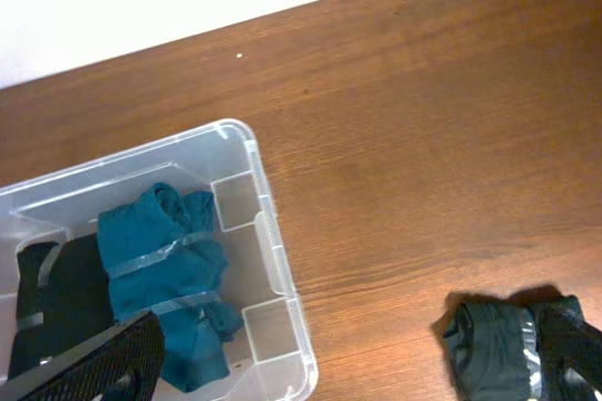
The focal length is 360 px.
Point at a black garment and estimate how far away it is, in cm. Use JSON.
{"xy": [71, 301], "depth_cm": 41.4}
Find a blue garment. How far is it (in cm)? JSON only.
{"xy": [153, 222], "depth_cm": 40.2}
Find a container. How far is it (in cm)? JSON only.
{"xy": [44, 209], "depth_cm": 41.7}
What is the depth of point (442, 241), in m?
0.465
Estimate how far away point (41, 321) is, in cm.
40.9
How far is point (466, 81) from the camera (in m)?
0.501
